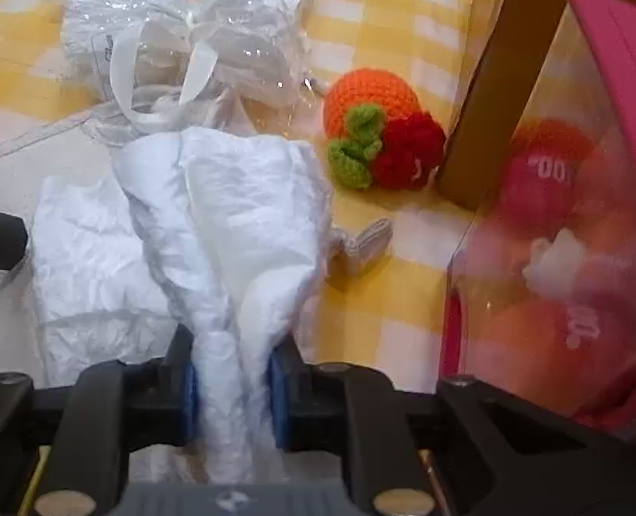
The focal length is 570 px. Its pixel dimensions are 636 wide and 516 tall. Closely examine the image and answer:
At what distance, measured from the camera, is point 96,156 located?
0.216m

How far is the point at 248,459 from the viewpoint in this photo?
0.354 feet

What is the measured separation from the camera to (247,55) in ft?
0.740

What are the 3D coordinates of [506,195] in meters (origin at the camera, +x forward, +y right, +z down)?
(0.176, 0.060, -0.019)

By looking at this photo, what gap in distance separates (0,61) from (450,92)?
9.47 inches

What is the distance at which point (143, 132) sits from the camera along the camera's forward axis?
21.7 centimetres

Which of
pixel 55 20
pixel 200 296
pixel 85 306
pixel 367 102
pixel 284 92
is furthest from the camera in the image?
pixel 55 20

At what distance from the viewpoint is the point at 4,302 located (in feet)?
0.562

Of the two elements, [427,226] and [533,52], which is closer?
[533,52]

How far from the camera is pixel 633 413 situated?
8.1 cm

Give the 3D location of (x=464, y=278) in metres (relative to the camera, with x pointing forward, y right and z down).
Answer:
(0.198, 0.051, 0.008)

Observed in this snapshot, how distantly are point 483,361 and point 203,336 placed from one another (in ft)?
0.277

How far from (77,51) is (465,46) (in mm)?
218

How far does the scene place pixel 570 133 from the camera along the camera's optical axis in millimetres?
128

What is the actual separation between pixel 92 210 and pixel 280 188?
0.191 ft

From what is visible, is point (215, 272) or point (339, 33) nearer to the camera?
point (215, 272)

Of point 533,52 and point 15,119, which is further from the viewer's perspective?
point 15,119

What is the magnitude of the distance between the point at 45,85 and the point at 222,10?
9.8 cm

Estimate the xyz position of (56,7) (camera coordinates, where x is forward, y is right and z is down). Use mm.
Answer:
(293, -152, -148)

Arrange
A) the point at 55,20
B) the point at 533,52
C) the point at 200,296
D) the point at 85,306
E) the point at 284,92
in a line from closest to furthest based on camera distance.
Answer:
the point at 200,296 → the point at 85,306 → the point at 533,52 → the point at 284,92 → the point at 55,20

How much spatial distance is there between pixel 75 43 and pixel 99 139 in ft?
0.143

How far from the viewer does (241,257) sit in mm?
124

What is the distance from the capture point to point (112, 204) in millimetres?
153
